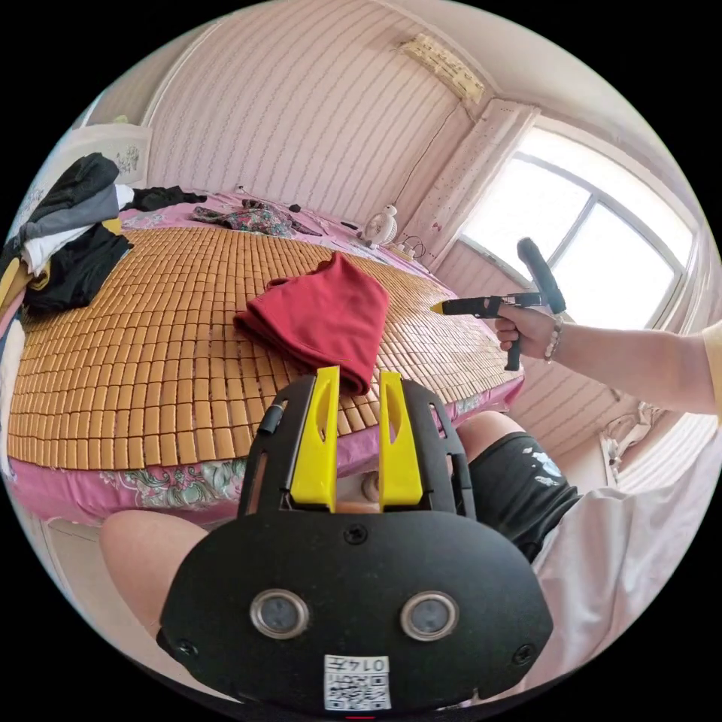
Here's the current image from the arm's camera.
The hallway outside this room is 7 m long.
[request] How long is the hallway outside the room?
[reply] The hallway is 7 m long.
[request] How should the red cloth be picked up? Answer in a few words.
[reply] Pinch a loose edge gently
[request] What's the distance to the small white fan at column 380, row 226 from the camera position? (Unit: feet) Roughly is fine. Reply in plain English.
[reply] About 4 ft.
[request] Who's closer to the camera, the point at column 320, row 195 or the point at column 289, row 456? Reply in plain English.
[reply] The point at column 289, row 456 is in front.
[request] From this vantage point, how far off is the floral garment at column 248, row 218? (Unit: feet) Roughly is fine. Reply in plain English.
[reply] Somewhere near 2 ft.
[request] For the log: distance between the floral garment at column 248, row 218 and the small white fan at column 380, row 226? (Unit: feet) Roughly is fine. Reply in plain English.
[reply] Around 3 ft.
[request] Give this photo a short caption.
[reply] Folded red cloth on a tiled mat
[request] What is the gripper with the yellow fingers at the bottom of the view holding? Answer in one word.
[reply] Nothing
